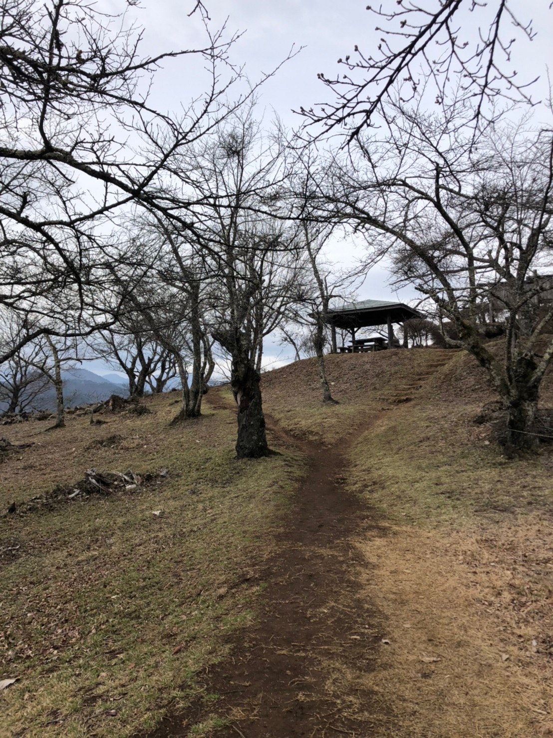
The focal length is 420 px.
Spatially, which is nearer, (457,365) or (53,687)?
(53,687)

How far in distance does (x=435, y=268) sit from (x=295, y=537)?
5.80 metres

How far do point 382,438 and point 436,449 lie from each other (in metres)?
2.15

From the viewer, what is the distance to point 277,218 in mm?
2891

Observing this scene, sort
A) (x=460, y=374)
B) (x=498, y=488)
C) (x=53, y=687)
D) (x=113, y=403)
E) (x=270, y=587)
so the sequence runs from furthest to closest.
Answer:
(x=113, y=403)
(x=460, y=374)
(x=498, y=488)
(x=270, y=587)
(x=53, y=687)

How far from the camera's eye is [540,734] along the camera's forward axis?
2.27 m

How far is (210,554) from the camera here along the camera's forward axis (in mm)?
4922

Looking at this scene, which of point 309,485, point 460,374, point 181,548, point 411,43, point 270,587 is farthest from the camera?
point 460,374

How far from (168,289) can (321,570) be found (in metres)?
3.36

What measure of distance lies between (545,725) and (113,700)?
8.24 feet

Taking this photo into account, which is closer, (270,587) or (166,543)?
(270,587)

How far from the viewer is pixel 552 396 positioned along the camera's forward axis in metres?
12.5

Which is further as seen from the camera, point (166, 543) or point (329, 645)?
point (166, 543)

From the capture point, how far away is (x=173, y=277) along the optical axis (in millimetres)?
3820

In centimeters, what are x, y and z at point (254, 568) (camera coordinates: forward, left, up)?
(438, 23, -208)

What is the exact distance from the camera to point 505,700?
2.52 m

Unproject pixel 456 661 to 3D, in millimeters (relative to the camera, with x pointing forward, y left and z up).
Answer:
(2881, -1234, -2001)

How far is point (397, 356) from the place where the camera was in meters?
22.2

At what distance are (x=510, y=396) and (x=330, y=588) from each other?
227 inches

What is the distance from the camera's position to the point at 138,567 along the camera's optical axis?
4793 mm

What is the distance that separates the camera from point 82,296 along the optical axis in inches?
154

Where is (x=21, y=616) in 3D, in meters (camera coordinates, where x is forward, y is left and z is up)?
(3.96, 2.40, -2.32)

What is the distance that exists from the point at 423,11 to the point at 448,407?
40.1 ft
